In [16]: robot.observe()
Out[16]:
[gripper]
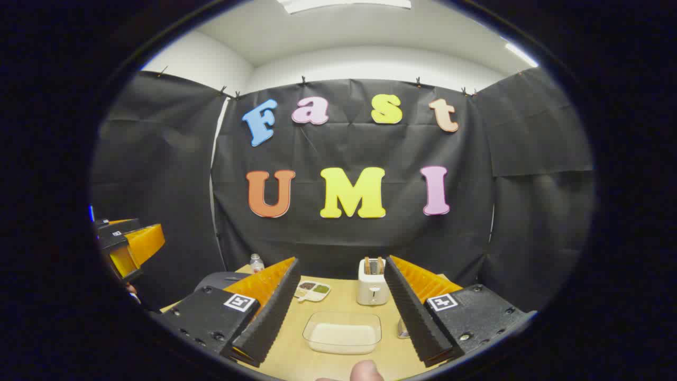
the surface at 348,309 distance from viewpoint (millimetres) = 537
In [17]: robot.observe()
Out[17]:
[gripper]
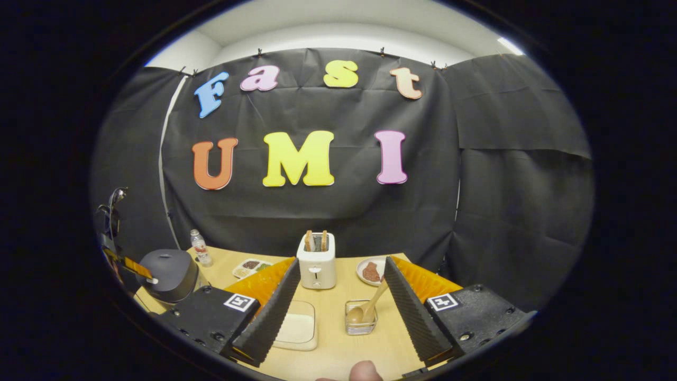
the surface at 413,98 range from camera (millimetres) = 837
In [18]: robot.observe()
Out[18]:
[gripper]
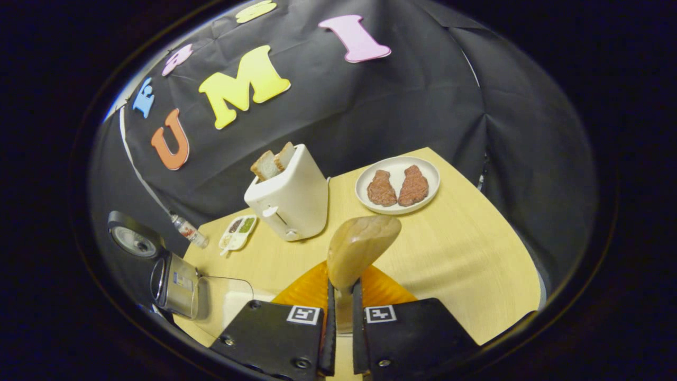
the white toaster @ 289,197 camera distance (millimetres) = 307
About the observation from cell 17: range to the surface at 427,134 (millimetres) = 857
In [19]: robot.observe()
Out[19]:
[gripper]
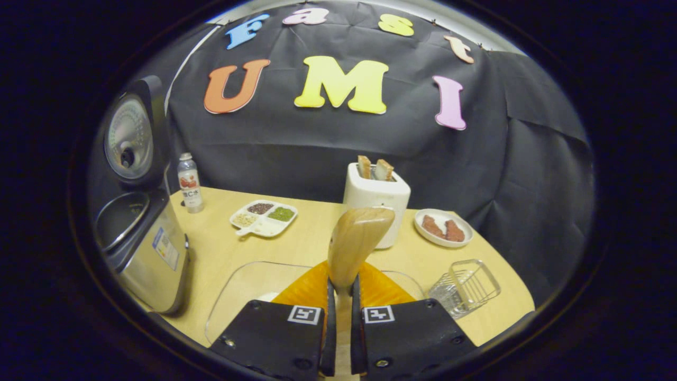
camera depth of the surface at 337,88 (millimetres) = 546
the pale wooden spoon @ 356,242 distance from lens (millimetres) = 83
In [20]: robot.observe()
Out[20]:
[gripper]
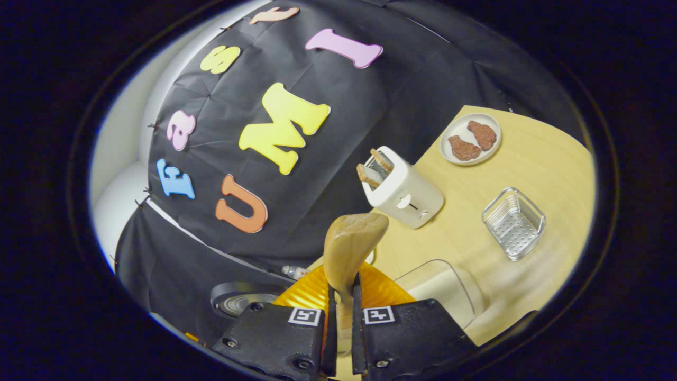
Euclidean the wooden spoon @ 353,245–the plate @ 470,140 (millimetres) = 500
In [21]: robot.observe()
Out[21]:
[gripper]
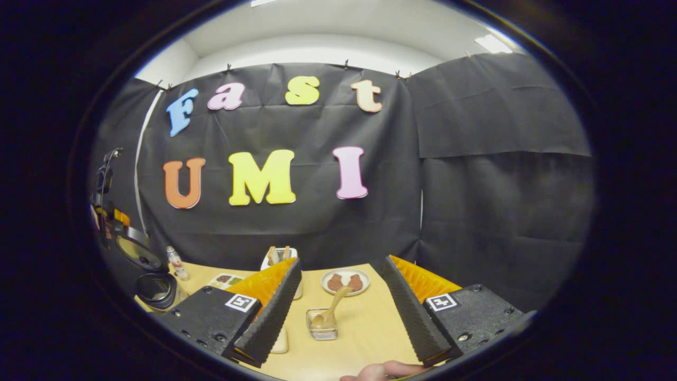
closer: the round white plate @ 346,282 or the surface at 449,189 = round white plate @ 346,282
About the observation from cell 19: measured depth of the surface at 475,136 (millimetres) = 605
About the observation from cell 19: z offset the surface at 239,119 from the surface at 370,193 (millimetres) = 224
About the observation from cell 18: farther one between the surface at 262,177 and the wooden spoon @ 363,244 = surface at 262,177
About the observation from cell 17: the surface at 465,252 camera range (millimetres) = 766
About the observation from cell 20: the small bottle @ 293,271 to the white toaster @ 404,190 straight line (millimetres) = 515
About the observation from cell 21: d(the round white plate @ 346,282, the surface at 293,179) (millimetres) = 618
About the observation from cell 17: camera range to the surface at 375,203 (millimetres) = 857
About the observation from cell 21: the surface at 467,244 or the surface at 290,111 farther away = surface at 290,111
